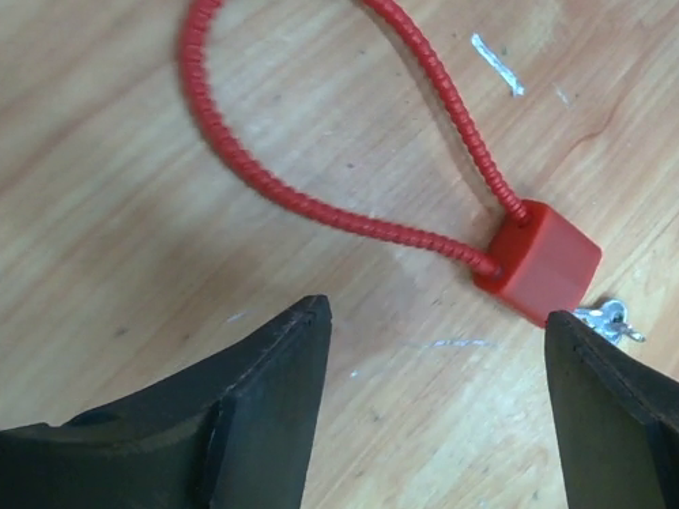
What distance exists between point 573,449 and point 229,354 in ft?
0.221

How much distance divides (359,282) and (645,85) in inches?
5.29

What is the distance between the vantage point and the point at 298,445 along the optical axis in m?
0.124

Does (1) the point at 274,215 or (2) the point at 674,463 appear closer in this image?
(2) the point at 674,463

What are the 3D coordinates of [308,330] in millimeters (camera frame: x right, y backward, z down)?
(-6, -129, 16)

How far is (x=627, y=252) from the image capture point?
0.714ft

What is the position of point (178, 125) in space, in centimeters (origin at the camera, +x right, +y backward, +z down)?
(-3.7, -14.4, -3.0)

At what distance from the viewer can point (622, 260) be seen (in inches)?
8.55

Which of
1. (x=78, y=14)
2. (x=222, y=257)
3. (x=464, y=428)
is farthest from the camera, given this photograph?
(x=464, y=428)

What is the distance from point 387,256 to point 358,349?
0.094 feet

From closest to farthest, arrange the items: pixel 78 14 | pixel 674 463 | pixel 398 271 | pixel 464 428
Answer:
1. pixel 674 463
2. pixel 78 14
3. pixel 398 271
4. pixel 464 428

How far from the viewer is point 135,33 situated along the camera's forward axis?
0.137 m

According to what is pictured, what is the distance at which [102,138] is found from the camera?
0.456 feet

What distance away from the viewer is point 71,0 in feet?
0.431

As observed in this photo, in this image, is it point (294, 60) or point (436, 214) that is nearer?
point (294, 60)

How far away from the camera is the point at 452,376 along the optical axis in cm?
19.3

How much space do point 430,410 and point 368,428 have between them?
23 millimetres

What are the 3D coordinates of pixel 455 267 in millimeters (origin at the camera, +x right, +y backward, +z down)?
(37, -185, 4)

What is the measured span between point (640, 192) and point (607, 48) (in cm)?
5.8

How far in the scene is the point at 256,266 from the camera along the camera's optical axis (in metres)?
0.158

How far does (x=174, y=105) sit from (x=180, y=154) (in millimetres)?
11

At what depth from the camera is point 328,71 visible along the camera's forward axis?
6.13 inches

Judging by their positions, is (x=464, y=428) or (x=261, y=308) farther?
(x=464, y=428)
